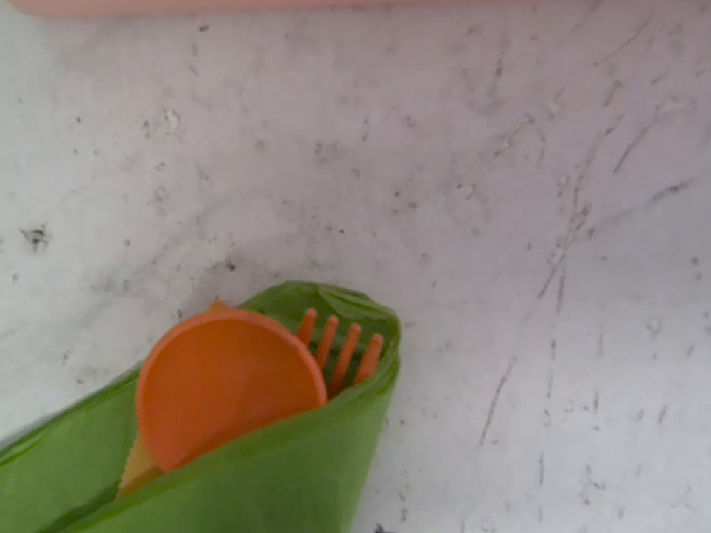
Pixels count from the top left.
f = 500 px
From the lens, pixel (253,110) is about 122 mm away.
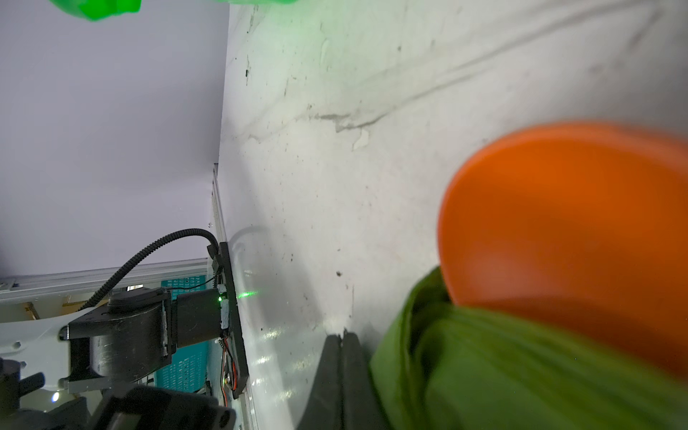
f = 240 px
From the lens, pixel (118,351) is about 234 mm away.
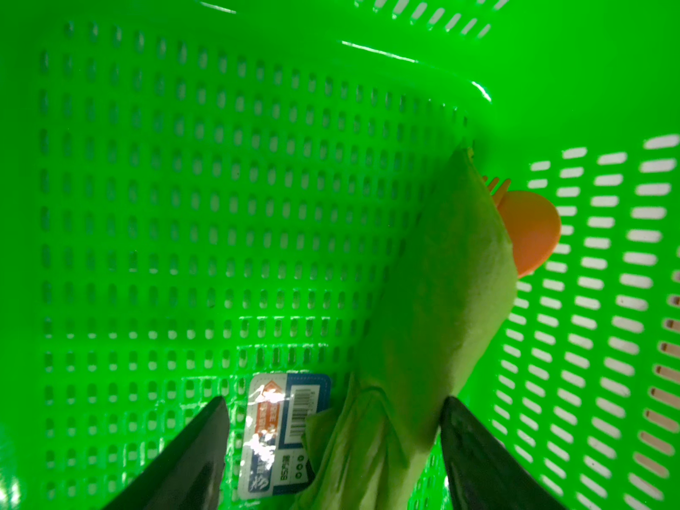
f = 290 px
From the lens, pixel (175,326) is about 109 mm away.
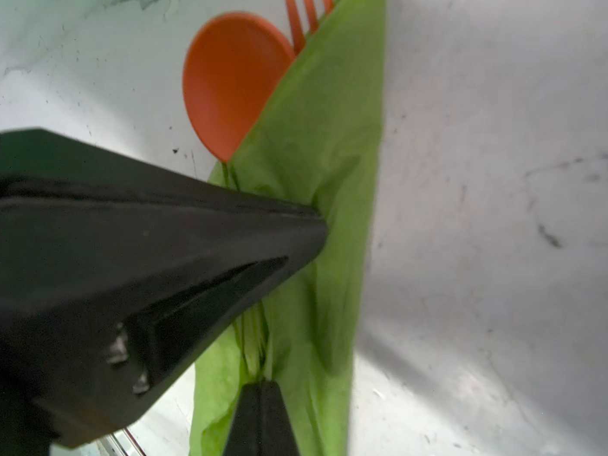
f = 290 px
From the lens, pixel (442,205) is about 90 mm away.
